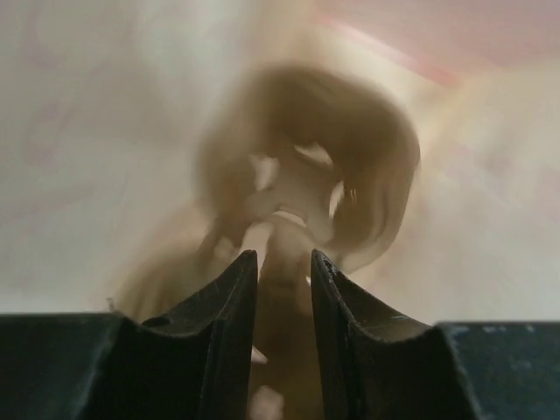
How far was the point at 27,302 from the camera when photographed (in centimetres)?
23.8

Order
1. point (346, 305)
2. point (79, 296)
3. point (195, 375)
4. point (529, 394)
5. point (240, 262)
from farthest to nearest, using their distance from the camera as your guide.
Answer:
point (79, 296) → point (240, 262) → point (346, 305) → point (195, 375) → point (529, 394)

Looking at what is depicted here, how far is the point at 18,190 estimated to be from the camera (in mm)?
219

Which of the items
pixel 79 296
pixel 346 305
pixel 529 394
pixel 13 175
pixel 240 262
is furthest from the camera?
pixel 79 296

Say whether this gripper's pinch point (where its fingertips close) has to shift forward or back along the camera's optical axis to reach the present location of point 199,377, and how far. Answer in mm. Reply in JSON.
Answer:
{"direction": "back", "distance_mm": 93}

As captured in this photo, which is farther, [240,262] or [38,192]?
[38,192]

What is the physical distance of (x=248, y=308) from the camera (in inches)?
4.29

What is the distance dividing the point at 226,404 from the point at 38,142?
220 millimetres

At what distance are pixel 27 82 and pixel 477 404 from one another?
266mm

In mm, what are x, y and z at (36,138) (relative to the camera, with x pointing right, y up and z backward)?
(-158, 48, -215)

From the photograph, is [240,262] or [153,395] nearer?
[153,395]

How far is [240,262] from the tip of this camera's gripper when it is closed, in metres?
0.029

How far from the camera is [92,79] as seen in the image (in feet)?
0.713

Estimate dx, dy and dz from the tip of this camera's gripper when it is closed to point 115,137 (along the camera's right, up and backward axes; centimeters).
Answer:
(-11.4, 7.0, -8.1)

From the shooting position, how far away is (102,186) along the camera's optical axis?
0.236 meters

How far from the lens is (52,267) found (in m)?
0.238

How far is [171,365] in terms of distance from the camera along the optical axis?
48 mm

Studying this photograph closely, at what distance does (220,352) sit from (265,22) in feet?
0.524

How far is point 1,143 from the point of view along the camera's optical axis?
209 mm

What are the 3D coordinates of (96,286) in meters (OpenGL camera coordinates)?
(-0.140, -0.053, -0.252)

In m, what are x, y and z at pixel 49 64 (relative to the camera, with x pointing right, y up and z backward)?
(-0.145, 0.092, -0.207)

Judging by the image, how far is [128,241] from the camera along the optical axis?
9.89 inches

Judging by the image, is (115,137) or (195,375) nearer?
(195,375)

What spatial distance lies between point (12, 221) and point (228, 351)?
0.739ft

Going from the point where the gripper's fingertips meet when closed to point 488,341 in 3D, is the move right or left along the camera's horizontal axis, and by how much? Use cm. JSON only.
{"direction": "right", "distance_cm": 2.1}

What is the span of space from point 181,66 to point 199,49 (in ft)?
0.055

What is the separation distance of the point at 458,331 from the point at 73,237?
10.36 inches
